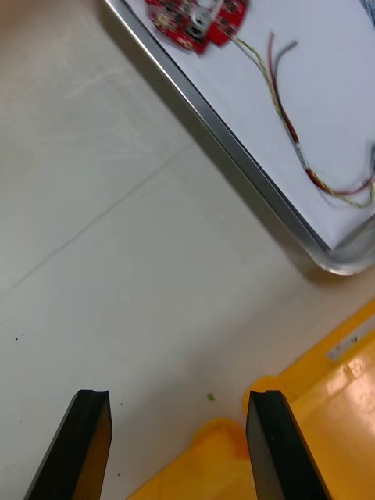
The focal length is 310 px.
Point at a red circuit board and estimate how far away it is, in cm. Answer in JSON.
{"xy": [189, 25], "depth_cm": 25.9}
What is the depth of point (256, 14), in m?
0.270
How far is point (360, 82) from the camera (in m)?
0.281
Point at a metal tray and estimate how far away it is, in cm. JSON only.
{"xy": [358, 251], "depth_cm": 28.8}
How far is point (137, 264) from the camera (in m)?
0.271
